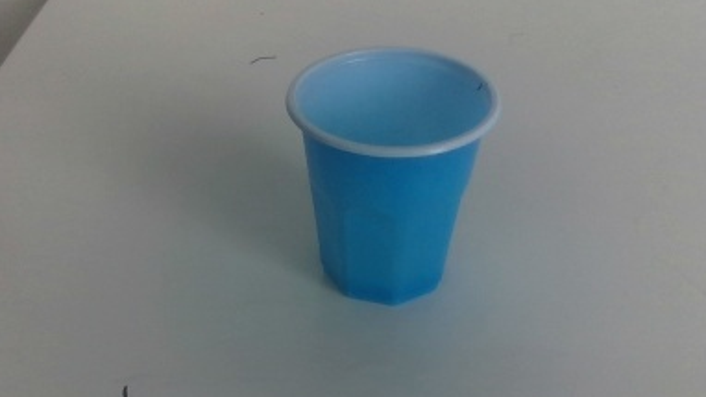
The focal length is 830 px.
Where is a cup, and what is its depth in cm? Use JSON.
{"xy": [392, 168], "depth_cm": 26.9}
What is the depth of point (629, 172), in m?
0.390
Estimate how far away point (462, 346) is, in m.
0.305
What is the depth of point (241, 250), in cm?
35.0
